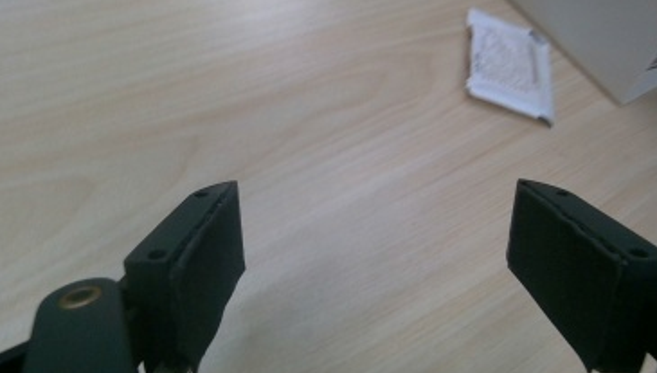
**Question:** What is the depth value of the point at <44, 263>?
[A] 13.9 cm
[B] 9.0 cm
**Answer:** A

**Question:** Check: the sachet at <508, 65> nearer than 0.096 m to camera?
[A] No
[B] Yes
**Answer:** A

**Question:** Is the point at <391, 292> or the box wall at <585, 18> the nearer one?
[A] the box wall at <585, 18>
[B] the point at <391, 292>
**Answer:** B

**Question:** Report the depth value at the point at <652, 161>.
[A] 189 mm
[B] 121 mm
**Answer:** A

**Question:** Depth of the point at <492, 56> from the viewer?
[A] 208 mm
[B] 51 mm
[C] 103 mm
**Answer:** A

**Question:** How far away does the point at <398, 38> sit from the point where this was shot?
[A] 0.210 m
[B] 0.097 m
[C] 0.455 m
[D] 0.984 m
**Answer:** A

